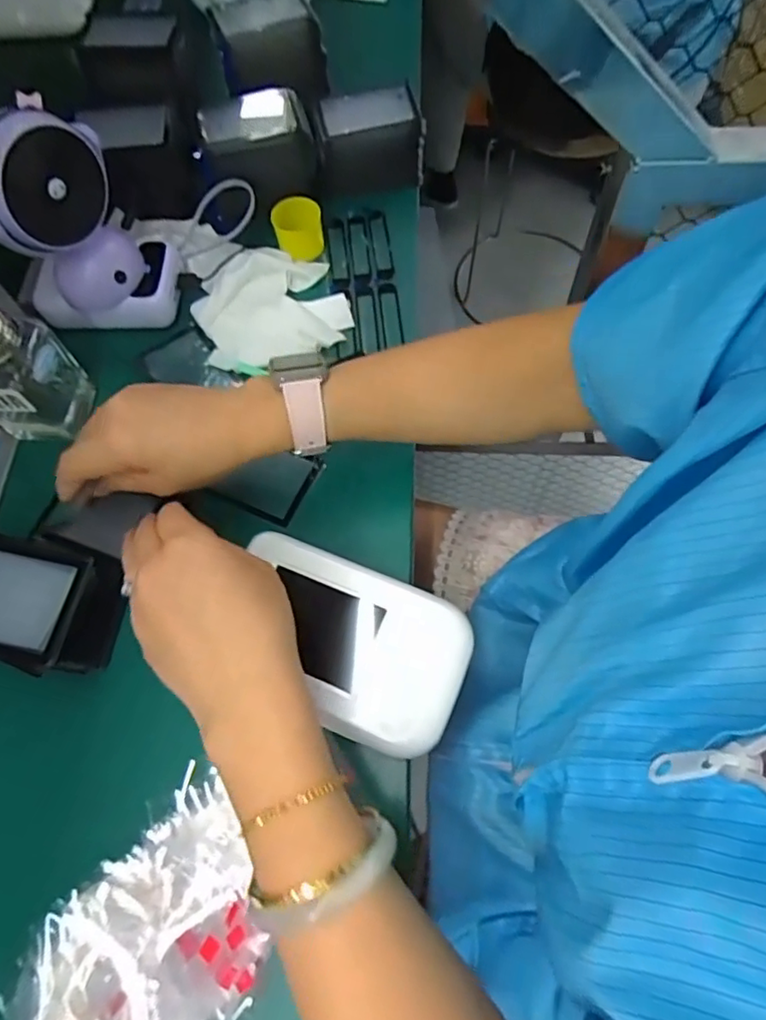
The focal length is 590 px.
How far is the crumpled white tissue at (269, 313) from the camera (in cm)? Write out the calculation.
Edges: (192, 316), (328, 265)
Real size ≈ 11.7 cm
Apparent size = √((328 − 192)² + (316 − 265)²) = 145 px
Distance from the camera = focal length × real size ÷ apparent size = 590 × 11.7 ÷ 145 = 47.6 cm
